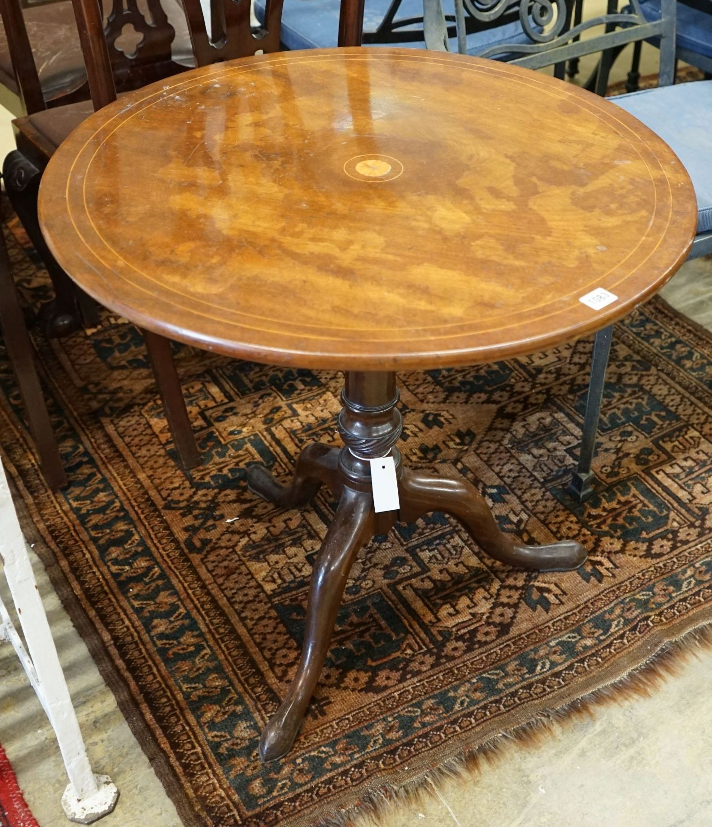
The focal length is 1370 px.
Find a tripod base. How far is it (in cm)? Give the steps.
Position in the image: (370, 523)
Edges: (261, 754), (393, 377)
Size in the image = sqrt((393 - 261)**2 + (754 - 377)**2) = 399 px
Actual size ~ 55.1 cm
Depth = focal length * actual size / size in the image = 1370 * 55.1 / 399 = 189.2 cm
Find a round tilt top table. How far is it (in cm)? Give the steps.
Position in the image: (367, 251)
Edges: (45, 232), (680, 261)
Size in the image = sqrt((680 - 45)**2 + (261 - 232)**2) = 636 px
Actual size ~ 76.4 cm
Depth = focal length * actual size / size in the image = 1370 * 76.4 / 636 = 164.6 cm
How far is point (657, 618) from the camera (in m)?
1.972
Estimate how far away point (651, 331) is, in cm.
252.7
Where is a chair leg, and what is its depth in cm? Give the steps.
Position in the image: (591, 416)
Edges: (579, 499), (607, 326)
Size in the image = sqrt((607 - 579)**2 + (499 - 326)**2) = 175 px
Actual size ~ 26.5 cm
Depth = focal length * actual size / size in the image = 1370 * 26.5 / 175 = 207.5 cm
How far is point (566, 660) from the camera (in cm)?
192.1
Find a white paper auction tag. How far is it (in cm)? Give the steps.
Position in the image: (384, 485)
Edges: (382, 456), (387, 510)
Size in the image = sqrt((387 - 382)**2 + (510 - 456)**2) = 54 px
Actual size ~ 7.2 cm
Depth = focal length * actual size / size in the image = 1370 * 7.2 / 54 = 182.7 cm
